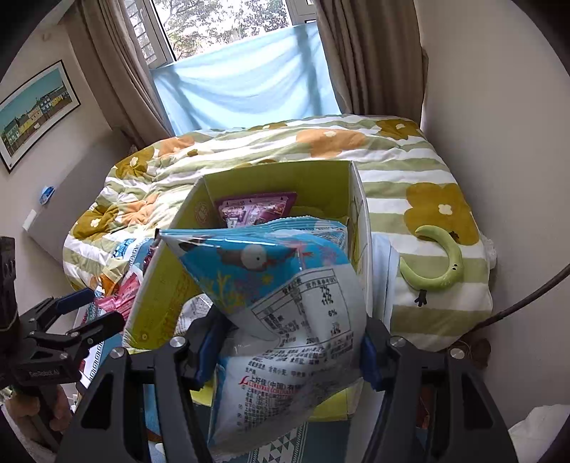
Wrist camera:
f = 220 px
Tell me the distance between the camera and the spot at pixel (354, 171). Give it in inches. Format: JSON
Answer:
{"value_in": 9.9}
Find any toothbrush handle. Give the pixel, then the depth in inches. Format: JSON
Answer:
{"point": null, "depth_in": null}
Quick one: depth of the spot at pixel (288, 349)? Give it in inches. Format: JSON
Answer:
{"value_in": 3.0}
Give me the depth of the blue-white snack bag located at (285, 303). Give it in inches. Format: JSON
Answer:
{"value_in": 3.1}
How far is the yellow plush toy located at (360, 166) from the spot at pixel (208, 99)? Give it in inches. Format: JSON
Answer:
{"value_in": null}
